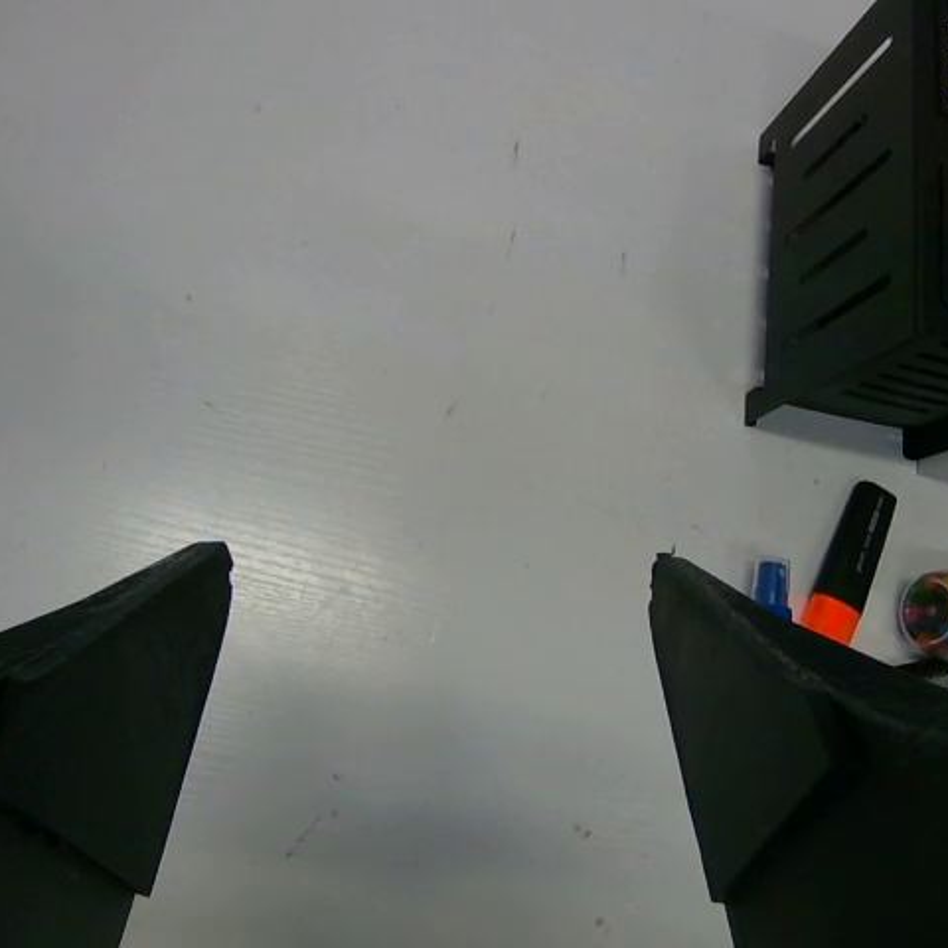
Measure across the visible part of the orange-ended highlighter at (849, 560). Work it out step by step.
Real size ≈ 2.5 cm
Edge pixels: (828, 553), (875, 569)
Size in pixels = √((875 − 828)² + (569 − 553)²) = 50 px
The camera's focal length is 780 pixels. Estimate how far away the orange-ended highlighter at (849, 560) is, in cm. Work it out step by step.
Distance = focal length × real size ÷ size in pixels = 780 × 2.5 ÷ 50 = 39.0 cm
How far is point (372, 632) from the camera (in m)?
0.364
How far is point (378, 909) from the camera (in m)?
0.339
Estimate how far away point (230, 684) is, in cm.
34.8
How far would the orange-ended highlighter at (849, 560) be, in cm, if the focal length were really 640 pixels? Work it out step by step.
Distance = focal length × real size ÷ size in pixels = 640 × 2.5 ÷ 50 = 32.0 cm
